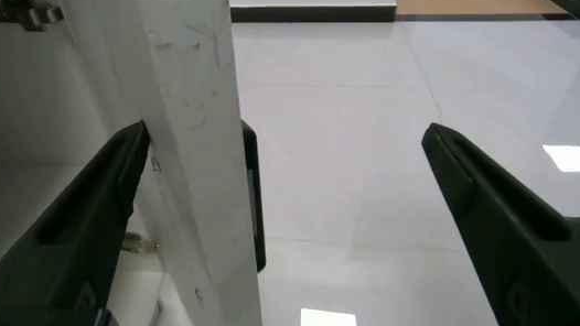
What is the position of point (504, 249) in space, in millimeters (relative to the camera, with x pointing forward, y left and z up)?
(91, -52, -21)

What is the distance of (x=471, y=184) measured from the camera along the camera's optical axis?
10.4cm

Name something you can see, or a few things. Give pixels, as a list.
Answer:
- handle [256, 210]

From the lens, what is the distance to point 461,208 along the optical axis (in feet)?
0.35

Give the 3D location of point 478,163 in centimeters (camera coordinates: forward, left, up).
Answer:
(11.1, -5.6, 0.0)

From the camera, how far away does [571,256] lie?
0.262 ft

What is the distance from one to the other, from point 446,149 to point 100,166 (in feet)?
0.35

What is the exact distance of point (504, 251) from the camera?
0.298 feet

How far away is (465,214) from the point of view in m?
0.11

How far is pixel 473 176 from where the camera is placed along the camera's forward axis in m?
0.10

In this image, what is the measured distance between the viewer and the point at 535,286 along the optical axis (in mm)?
81

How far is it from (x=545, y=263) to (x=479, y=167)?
0.122ft

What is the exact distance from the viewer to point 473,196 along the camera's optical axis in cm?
10.5
